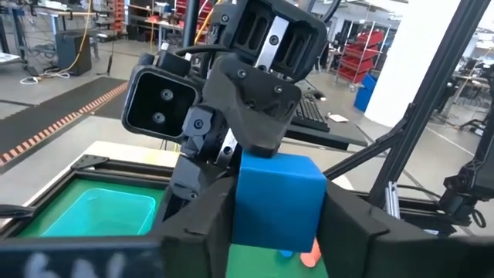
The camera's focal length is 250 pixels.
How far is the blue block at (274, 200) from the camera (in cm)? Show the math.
True size ~ 3.0 cm
Opposite edges: (235, 194), (320, 208)
Size in the image = sqrt((320 - 235)**2 + (208 - 194)**2) = 86 px
Distance = focal length * true size / size in the image = 250 * 3.0 / 86 = 8.7 cm
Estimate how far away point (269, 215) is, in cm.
8.8
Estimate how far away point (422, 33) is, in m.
3.10
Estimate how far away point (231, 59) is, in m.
0.14
